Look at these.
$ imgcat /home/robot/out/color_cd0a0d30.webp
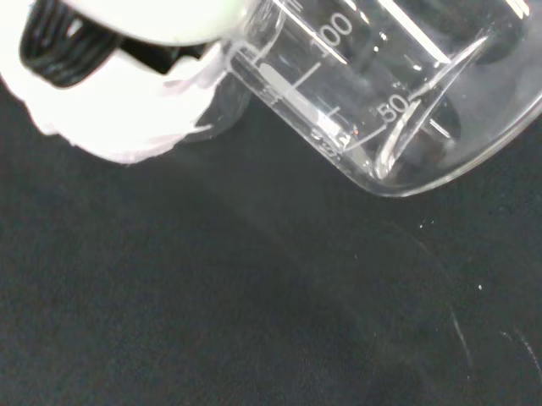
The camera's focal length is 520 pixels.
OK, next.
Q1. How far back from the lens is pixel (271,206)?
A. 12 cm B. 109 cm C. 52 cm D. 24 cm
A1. D

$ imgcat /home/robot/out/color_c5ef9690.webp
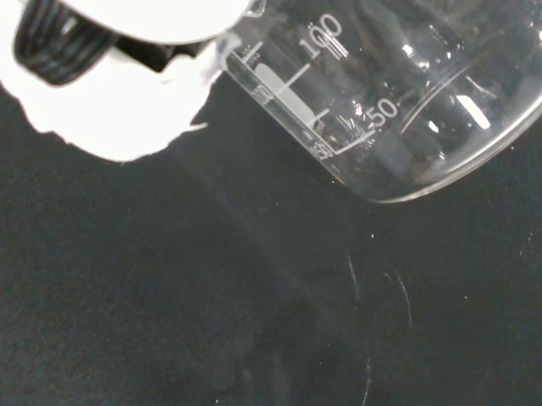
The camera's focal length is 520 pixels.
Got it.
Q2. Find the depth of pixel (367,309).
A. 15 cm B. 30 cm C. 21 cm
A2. B

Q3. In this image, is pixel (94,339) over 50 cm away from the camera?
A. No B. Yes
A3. A

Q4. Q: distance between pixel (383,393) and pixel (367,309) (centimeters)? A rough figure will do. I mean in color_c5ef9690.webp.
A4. 5 cm

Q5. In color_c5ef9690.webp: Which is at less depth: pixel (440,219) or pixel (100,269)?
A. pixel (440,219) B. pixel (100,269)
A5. B

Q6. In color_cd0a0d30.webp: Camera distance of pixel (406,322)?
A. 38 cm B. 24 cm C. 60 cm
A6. B

